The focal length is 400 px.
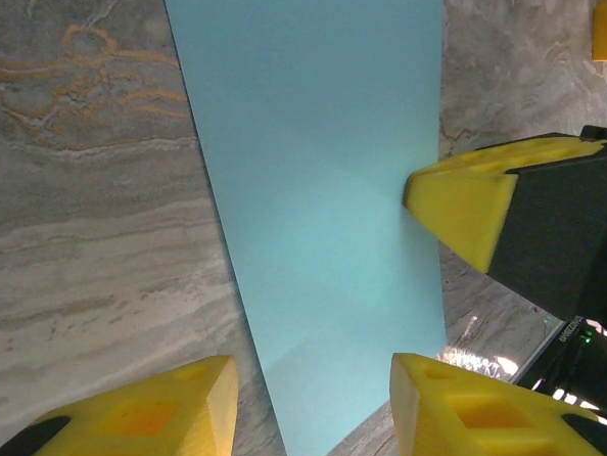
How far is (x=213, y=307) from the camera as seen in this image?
0.116 metres

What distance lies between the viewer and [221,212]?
110mm

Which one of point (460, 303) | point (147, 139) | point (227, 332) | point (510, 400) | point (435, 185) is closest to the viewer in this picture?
point (510, 400)

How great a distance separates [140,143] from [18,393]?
0.062 meters

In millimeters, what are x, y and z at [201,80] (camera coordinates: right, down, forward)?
(-25, -36, 97)

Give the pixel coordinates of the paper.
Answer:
[312,174]

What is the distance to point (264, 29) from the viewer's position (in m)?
0.104

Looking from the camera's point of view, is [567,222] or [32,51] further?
[567,222]

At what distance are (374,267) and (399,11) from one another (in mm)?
92

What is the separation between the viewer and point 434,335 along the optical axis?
8.11 inches

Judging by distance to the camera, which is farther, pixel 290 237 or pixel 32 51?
pixel 290 237

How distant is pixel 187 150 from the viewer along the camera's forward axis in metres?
0.100

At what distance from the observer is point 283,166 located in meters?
0.119

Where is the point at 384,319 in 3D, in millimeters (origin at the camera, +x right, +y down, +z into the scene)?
(35, 40, 173)

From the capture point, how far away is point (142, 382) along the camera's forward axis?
76mm

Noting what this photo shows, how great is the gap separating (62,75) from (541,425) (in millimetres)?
105

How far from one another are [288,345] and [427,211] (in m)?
0.070

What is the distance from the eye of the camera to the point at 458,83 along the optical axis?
16.3cm
